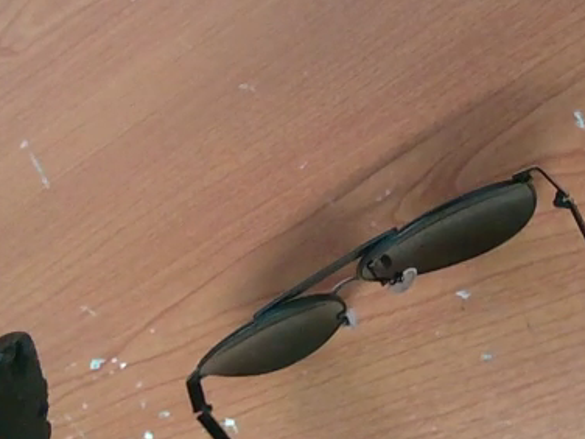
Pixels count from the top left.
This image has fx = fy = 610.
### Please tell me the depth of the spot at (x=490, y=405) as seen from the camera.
From the look of it, the spot at (x=490, y=405) is 220 millimetres from the camera.

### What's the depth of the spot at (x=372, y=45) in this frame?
The spot at (x=372, y=45) sits 242 millimetres from the camera.

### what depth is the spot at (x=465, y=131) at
The depth of the spot at (x=465, y=131) is 224 millimetres.

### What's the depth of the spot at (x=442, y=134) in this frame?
The z-distance from the camera to the spot at (x=442, y=134) is 228 millimetres.

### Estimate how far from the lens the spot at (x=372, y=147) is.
The spot at (x=372, y=147) appears at a camera distance of 242 millimetres.

